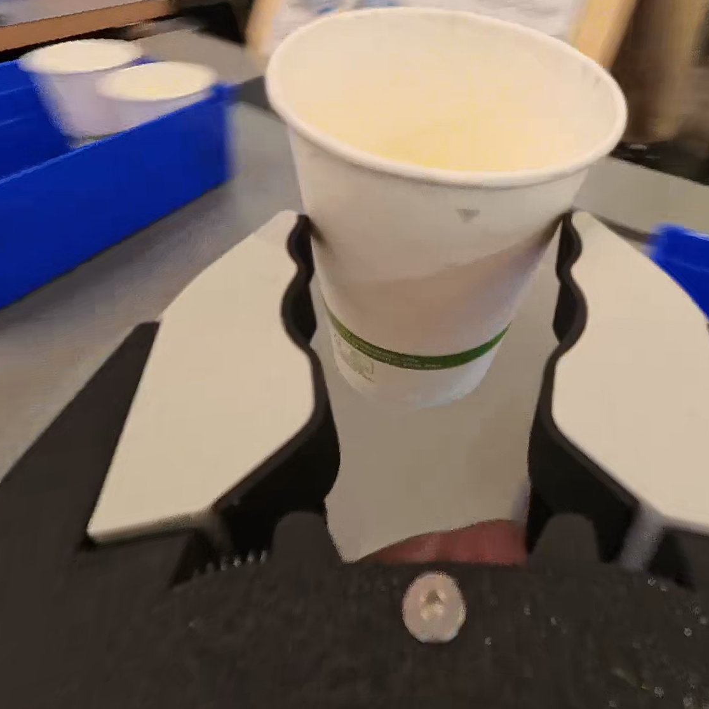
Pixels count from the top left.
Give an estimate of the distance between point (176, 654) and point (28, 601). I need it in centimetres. Just about 2 centimetres.
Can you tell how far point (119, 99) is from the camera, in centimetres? Around 46 centimetres.
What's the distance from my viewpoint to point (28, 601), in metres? I'd estimate 0.07 metres.
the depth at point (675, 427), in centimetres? That's 7 centimetres.
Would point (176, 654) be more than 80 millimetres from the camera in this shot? no
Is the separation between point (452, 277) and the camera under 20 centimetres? yes
